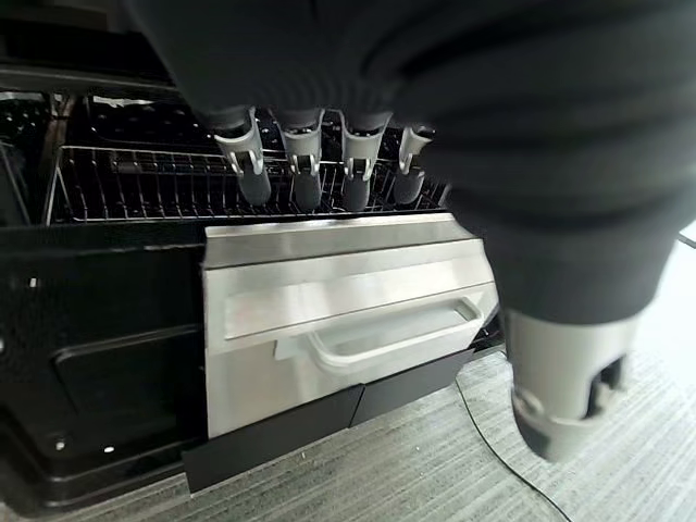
[request] Range to the spot at pixel (188,318)?
[reply] Roughly 0.22 meters
[request] Range to the spot at pixel (286,275)?
[reply] Roughly 0.20 meters
[request] Range to the spot at pixel (412,188)?
[reply] Roughly 0.17 meters
[request] Range to the spot at pixel (576,367)?
[reply] Roughly 0.07 meters
[request] Range to the spot at pixel (638,439)?
[reply] Roughly 0.95 meters
[request] Range to the spot at pixel (278,75)?
[reply] Roughly 0.07 meters
